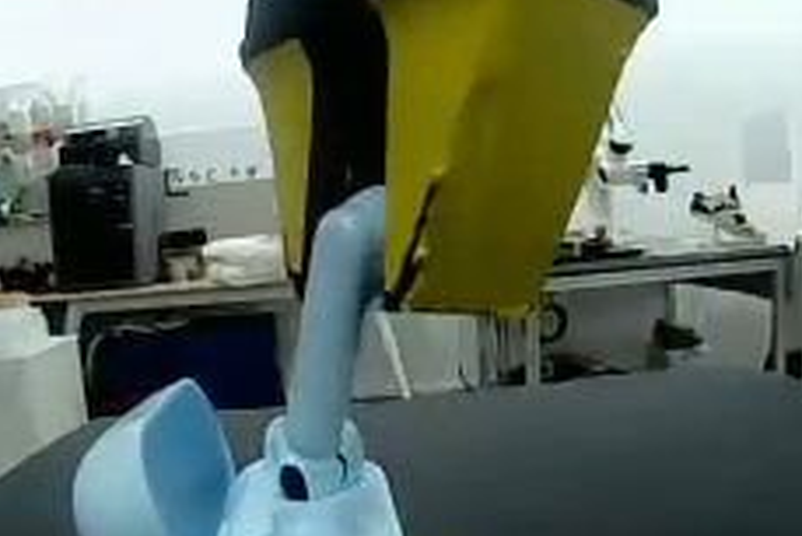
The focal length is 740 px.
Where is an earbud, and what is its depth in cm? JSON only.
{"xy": [334, 313], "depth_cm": 8.4}
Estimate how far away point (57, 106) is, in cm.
318.0
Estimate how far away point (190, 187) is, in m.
3.076
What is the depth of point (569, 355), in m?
2.879
